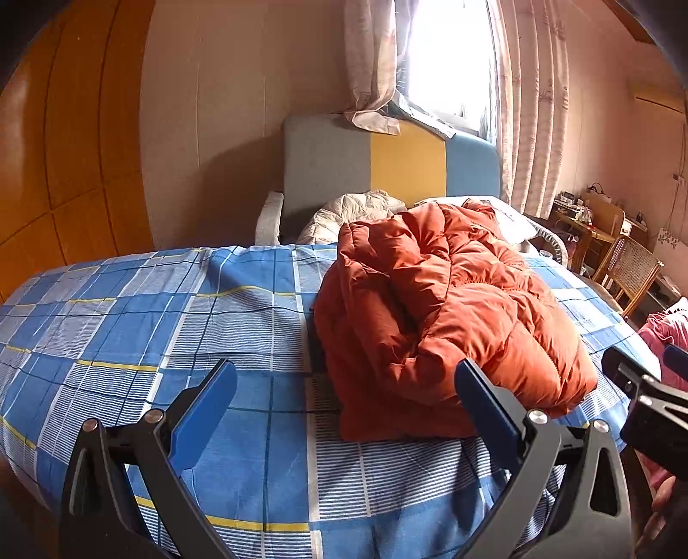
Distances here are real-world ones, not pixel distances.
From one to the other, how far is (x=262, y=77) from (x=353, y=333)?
1.44 meters

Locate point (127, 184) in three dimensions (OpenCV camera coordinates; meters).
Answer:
(-1.220, -0.574, 1.046)

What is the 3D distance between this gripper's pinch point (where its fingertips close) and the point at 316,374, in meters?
0.15

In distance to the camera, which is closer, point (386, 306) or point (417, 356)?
point (417, 356)

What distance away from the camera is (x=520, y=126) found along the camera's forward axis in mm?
1056

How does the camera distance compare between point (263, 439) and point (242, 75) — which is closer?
point (263, 439)

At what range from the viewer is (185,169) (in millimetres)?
1223

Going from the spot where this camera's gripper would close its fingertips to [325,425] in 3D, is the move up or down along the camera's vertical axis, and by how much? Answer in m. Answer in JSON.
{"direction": "down", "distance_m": 0.091}

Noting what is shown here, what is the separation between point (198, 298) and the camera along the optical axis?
366 mm

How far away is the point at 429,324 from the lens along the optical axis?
187mm

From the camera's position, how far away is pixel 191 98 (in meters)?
1.02

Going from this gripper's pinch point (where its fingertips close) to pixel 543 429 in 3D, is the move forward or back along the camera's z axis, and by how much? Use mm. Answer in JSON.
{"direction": "back", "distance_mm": 78}

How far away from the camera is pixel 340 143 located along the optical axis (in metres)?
1.01

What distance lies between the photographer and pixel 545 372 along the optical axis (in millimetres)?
150

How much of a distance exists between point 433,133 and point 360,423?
1.27 metres

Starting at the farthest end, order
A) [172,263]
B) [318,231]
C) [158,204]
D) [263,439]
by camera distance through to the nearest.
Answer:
[158,204] > [318,231] > [172,263] > [263,439]

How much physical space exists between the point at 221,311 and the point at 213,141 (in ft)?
4.23

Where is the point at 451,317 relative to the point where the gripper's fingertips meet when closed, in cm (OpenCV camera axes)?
(7.8, -1.2, 4.8)

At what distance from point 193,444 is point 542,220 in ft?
6.70

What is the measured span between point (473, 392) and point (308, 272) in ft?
1.27

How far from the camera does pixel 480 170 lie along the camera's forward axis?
114.4 centimetres

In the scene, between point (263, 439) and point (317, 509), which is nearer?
point (317, 509)

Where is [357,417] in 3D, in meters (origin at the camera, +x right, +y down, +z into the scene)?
(0.012, 0.108, 0.198)

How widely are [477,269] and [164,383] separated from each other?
1.133 feet

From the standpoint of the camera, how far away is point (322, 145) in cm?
100.4

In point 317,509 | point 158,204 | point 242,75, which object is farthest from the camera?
point 158,204

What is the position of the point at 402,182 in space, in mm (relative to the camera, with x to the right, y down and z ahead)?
(266, -459, 1102)
